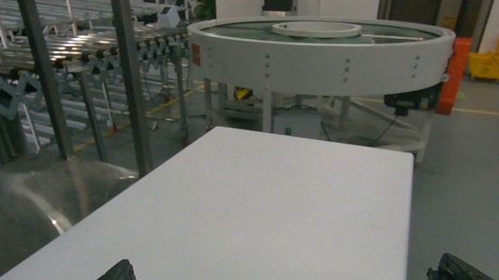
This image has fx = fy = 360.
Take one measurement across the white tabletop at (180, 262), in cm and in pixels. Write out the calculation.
Actual size ~ 52.8 cm
Endpoints: (22, 262), (406, 262)
Apparent size = 406 - 22 = 384 px
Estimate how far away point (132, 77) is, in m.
1.096
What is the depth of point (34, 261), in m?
0.491
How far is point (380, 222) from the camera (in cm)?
58.1
